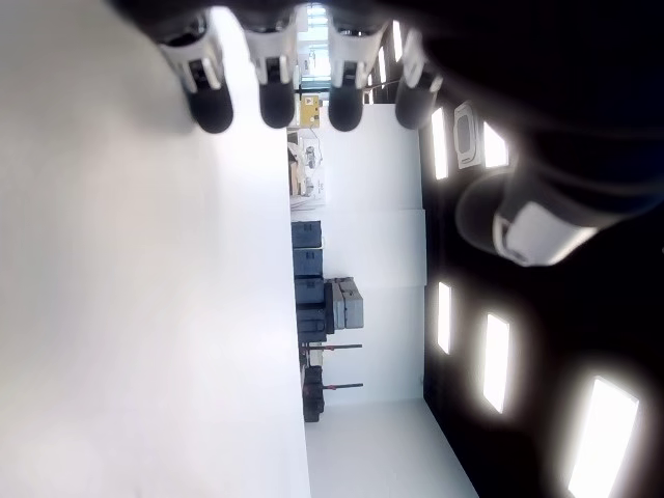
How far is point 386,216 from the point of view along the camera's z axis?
11.868 ft
